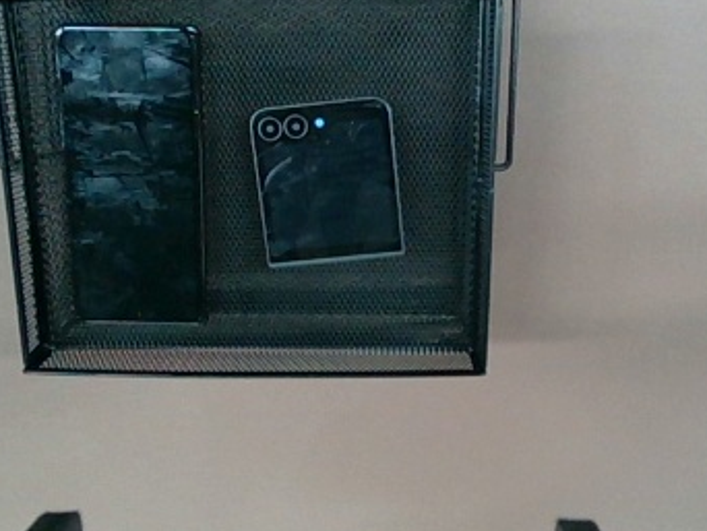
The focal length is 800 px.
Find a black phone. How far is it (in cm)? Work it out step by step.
Pixel: (129, 77)
Endpoints: (126, 28), (134, 321)
Size in the image = √((134 − 126)² + (321 − 28)²) = 293 px
Physical size ≈ 15.4 cm
Distance = focal length × physical size / size in the image = 800 × 15.4 / 293 = 42.0 cm
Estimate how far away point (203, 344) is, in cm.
44.0
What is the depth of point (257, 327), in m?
0.459
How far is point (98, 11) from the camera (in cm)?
40.0
